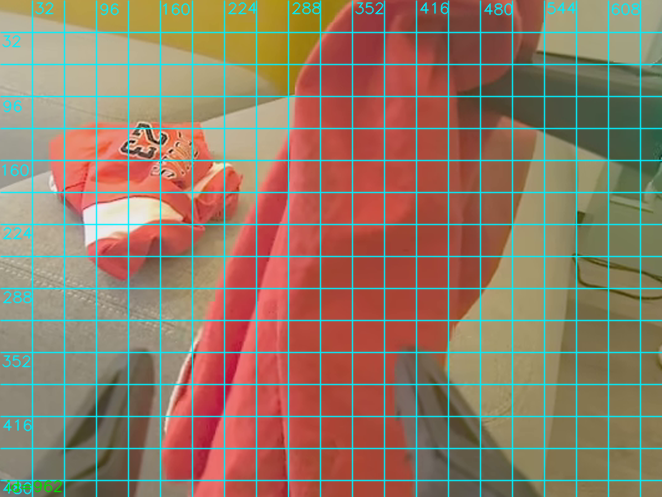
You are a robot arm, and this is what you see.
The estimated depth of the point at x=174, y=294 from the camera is 45.9cm.
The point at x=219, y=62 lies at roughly 135.3cm from the camera.
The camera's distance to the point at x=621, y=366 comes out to 116.3cm.
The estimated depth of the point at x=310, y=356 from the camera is 15.0cm.
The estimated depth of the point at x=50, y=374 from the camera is 47.5cm.
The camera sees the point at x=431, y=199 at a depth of 15.7cm.
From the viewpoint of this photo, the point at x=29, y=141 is 95.9cm away.
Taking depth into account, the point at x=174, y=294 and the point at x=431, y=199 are 33.9cm apart.
